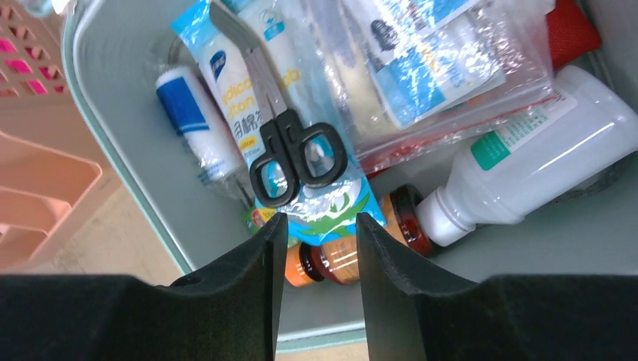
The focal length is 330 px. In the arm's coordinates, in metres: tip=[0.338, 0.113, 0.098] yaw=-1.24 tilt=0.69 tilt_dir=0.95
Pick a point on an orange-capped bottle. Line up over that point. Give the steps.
Orange-capped bottle: pixel (315, 263)
Where the gripper would land: (348, 195)
Error right in the picture ≈ -0.023 m
Error up in the picture ≈ -0.052 m
Picture right, in the arm's axes = (cos(yaw), sin(yaw)) = (cos(-1.24), sin(-1.24)) = (0.325, -0.946)
Picture up, in the arm's axes = (-sin(yaw), cos(yaw)) = (0.946, 0.325)
Move = error right * picture right + error up * picture up = -0.023 * (0.325, -0.946) + (-0.052) * (0.946, 0.325) = (-0.057, 0.005) m
Target = tip + move = (0.338, 0.113) + (-0.057, 0.005) = (0.281, 0.118) m
Length of the move = sqrt((-0.057)^2 + 0.005^2) = 0.057 m
Lined up before moving (within 0.02 m)? 0.057 >= 0.02, so no
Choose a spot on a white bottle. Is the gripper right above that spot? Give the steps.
White bottle: pixel (561, 141)
Where the gripper would land: (348, 195)
Error right in the picture ≈ 0.092 m
Error up in the picture ≈ 0.037 m
Picture right, in the arm's axes = (cos(yaw), sin(yaw)) = (cos(-1.24), sin(-1.24)) = (0.325, -0.946)
Picture up, in the arm's axes = (-sin(yaw), cos(yaw)) = (0.946, 0.325)
Move = error right * picture right + error up * picture up = 0.092 * (0.325, -0.946) + 0.037 * (0.946, 0.325) = (0.065, -0.075) m
Target = tip + move = (0.338, 0.113) + (0.065, -0.075) = (0.403, 0.038) m
Length of the move = sqrt(0.065^2 + (-0.075)^2) = 0.099 m
Lined up (within 0.02 m)? 0.099 >= 0.02, so no
